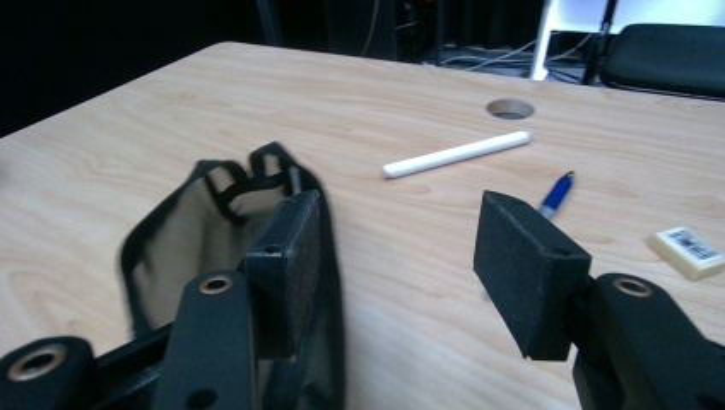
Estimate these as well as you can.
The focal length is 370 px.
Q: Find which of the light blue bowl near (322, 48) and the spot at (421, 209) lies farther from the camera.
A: Not in frame
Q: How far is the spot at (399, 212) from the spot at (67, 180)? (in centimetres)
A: 34.3 centimetres
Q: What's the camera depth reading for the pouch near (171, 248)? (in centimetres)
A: 22.1 centimetres
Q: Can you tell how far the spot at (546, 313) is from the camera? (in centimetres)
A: 7.4 centimetres
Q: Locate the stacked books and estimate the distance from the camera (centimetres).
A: Not in the image
